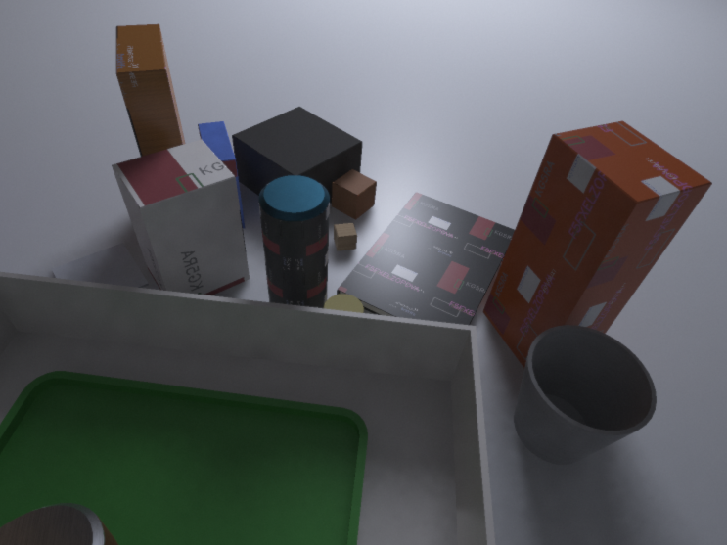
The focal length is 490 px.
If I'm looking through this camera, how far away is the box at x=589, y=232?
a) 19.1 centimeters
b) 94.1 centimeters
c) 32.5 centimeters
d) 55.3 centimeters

c) 32.5 centimeters

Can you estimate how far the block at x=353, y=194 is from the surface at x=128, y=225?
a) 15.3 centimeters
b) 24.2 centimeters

b) 24.2 centimeters

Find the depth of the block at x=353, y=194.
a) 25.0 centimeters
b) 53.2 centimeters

b) 53.2 centimeters

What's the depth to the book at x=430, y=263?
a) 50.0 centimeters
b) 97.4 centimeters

a) 50.0 centimeters

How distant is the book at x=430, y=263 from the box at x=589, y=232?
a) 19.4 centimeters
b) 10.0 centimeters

a) 19.4 centimeters

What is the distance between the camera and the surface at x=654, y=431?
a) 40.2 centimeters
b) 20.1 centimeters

a) 40.2 centimeters

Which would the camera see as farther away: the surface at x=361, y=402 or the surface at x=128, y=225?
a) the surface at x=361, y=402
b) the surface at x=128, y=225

b) the surface at x=128, y=225

